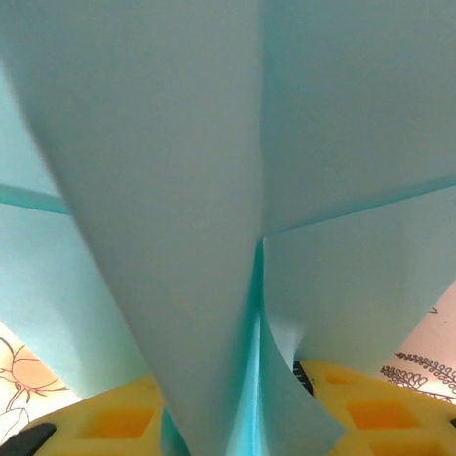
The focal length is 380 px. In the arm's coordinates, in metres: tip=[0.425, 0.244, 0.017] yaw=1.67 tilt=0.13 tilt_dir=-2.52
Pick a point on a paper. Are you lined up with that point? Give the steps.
Paper: pixel (205, 127)
Where the gripper would land: (250, 378)
Offset right in the picture ≈ -0.006 m
Offset up in the picture ≈ 0.060 m
Picture right, in the arm's axes = (cos(yaw), sin(yaw)) = (cos(1.67), sin(1.67)) = (-0.099, 0.995)
Picture up, in the arm's axes = (-sin(yaw), cos(yaw)) = (-0.995, -0.099)
Move = offset right × picture right + offset up × picture up = -0.006 × (-0.099, 0.995) + 0.060 × (-0.995, -0.099) = (-0.059, -0.012) m
Target = tip + move = (0.425, 0.244) + (-0.059, -0.012) = (0.366, 0.232) m
Length of the move = √((-0.059)² + (-0.012)²) = 0.060 m
Lined up (within 0.02 m)? 0.060 ≥ 0.02, so no
